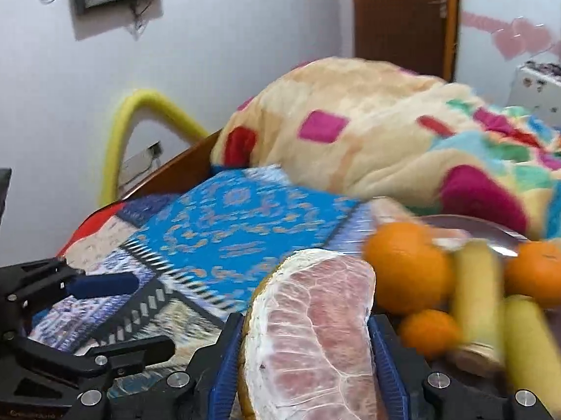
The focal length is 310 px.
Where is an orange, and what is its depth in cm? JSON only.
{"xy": [413, 272], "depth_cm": 17.6}
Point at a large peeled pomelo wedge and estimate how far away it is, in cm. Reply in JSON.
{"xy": [312, 407], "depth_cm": 8.5}
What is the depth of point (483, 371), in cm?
15.4
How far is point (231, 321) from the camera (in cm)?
10.9
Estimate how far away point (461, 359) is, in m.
0.16
